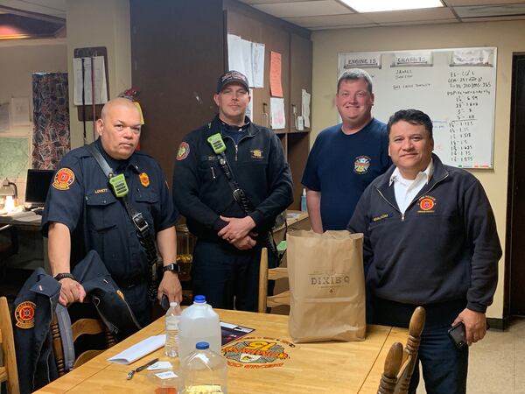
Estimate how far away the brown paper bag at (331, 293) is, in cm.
201.8
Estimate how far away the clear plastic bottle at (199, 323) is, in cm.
182.6
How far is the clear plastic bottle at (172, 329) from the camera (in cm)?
199.5
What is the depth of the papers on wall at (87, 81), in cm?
363.1
